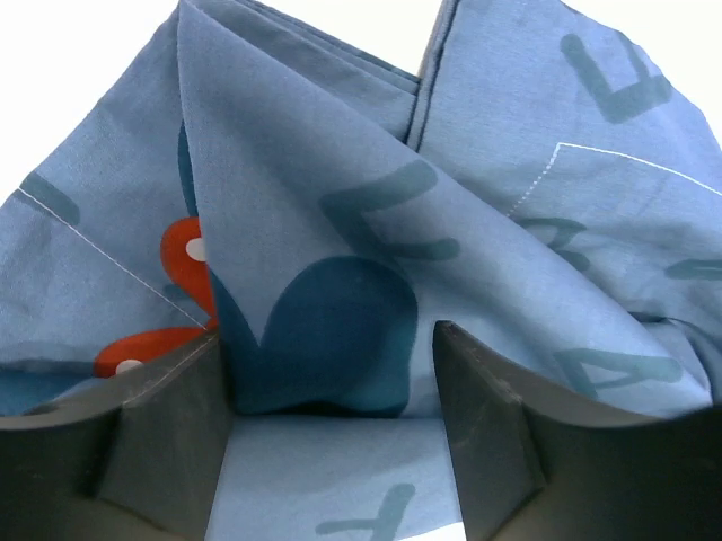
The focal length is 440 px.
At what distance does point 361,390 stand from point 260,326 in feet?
0.145

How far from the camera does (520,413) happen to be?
72 mm

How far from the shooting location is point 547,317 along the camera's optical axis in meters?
0.147

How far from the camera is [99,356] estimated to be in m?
0.145

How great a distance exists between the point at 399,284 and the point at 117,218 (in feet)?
0.297

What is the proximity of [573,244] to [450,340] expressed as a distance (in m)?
0.100

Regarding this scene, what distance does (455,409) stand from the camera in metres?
0.114

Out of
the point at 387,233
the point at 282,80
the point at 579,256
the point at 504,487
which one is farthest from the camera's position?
the point at 579,256

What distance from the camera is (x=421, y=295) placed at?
0.157 metres

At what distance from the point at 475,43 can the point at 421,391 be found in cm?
12.4

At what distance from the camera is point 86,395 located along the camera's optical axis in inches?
3.25

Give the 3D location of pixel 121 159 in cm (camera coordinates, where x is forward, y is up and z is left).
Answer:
(12.5, 3.4, 6.7)

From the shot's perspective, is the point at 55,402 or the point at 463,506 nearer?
the point at 55,402

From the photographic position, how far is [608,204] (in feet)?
0.553

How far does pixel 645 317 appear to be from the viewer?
8.57 inches

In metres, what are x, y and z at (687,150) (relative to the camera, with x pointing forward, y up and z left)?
(0.172, 0.050, -0.130)

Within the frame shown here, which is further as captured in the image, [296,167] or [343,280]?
[343,280]
